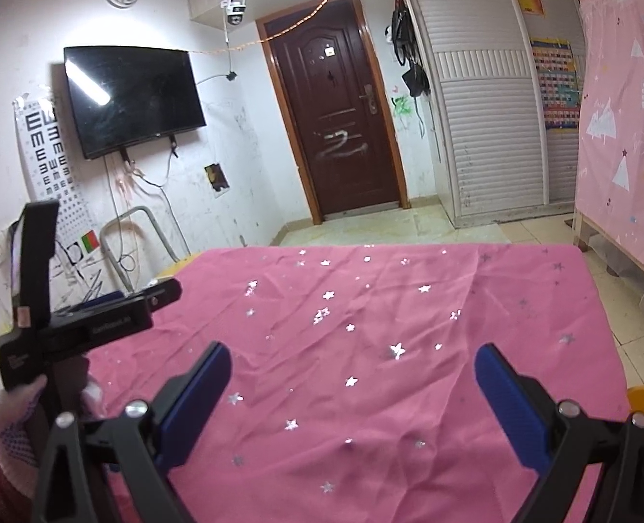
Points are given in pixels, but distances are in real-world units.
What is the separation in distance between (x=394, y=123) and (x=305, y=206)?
3.613 feet

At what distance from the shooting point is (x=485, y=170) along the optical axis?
1.712 m

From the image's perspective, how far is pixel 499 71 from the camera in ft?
4.457

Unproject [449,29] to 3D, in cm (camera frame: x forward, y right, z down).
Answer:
(130.6, 74.4, -146.4)

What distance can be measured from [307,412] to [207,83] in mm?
2287

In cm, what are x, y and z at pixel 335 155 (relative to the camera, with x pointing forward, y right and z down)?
(252.0, 10.9, -93.2)

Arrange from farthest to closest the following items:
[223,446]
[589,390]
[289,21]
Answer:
[289,21], [223,446], [589,390]

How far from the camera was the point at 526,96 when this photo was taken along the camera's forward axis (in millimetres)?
1384

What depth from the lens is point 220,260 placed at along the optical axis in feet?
1.553

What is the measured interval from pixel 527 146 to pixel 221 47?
2.507 meters

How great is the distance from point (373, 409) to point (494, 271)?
17.2 centimetres

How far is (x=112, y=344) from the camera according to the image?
0.328 m

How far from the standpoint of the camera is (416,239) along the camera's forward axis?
2018 mm

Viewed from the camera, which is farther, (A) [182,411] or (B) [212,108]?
(B) [212,108]

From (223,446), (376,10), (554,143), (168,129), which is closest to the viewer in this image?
(223,446)

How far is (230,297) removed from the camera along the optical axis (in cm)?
35.0

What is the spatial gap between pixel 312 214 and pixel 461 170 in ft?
4.686

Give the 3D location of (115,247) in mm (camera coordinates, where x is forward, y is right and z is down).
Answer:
(1044, -881, -63)

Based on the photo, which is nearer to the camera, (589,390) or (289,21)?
(589,390)

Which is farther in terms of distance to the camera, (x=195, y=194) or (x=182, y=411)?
(x=195, y=194)

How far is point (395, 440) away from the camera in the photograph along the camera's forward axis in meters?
0.139

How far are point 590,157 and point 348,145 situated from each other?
1.911m

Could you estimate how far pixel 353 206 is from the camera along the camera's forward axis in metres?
2.719
